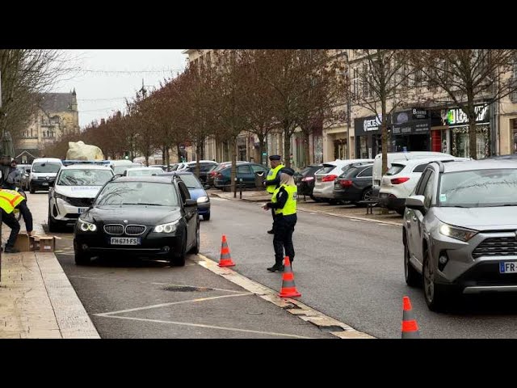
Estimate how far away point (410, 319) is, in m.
8.578
